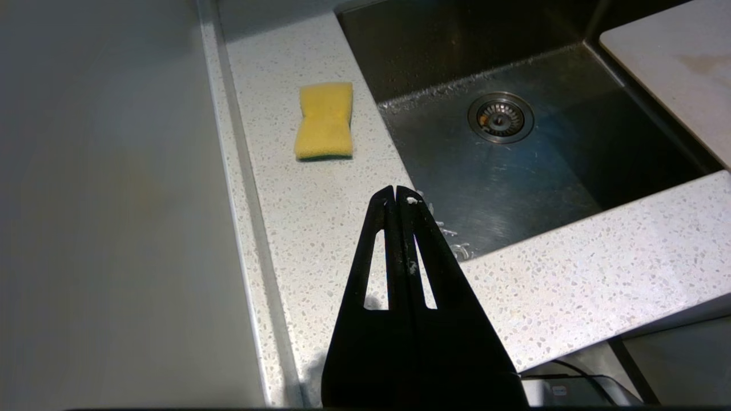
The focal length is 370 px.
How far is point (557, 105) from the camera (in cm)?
63.6
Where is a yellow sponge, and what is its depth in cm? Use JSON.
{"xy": [323, 141], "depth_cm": 39.4}
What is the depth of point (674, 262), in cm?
32.6
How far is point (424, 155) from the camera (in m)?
0.60
